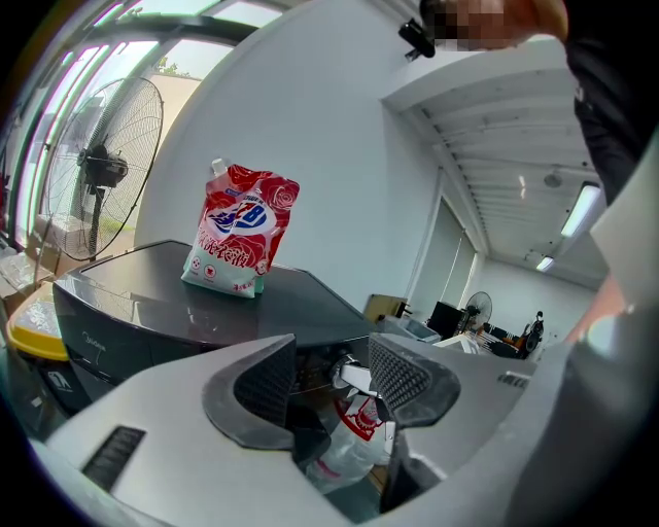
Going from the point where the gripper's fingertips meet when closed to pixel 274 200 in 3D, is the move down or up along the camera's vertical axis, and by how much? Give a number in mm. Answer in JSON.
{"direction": "up", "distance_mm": 189}

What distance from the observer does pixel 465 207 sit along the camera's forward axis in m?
2.100

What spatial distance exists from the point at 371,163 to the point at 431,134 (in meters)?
0.996

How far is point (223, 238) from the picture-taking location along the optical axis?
0.238 m

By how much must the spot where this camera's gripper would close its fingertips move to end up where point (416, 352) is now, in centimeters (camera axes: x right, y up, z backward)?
(3.3, 1.0, 4.6)

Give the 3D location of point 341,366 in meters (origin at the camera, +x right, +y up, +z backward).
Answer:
(0.014, -0.168, -0.220)

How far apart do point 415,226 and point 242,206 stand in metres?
1.665

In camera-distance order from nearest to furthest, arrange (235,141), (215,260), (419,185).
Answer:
1. (215,260)
2. (235,141)
3. (419,185)

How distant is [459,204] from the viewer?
2.101 meters

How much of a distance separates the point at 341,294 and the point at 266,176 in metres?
1.056

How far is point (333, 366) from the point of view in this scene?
0.230 metres

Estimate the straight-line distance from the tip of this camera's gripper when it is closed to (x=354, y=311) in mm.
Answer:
295

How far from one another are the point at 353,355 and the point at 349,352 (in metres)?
0.014

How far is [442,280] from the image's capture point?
2583mm

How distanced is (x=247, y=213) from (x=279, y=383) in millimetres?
281

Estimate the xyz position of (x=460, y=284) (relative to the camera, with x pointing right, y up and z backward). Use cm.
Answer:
(334.3, -58.8, -335.8)

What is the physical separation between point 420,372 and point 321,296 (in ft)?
1.284

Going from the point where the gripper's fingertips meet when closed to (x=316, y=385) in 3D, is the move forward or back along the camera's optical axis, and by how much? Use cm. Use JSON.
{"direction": "forward", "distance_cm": 11.1}

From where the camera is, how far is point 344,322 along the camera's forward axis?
1.021 ft

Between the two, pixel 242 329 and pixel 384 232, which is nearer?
pixel 242 329

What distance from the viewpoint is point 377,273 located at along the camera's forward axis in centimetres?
137.4

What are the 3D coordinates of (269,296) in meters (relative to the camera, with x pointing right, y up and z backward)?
(-0.138, -0.077, -0.322)

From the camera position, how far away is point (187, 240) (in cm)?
65.0

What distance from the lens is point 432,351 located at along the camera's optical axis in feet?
0.204

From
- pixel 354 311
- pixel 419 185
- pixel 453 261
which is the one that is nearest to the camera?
pixel 354 311

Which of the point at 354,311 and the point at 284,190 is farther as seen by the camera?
the point at 354,311

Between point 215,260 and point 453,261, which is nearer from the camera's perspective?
point 215,260
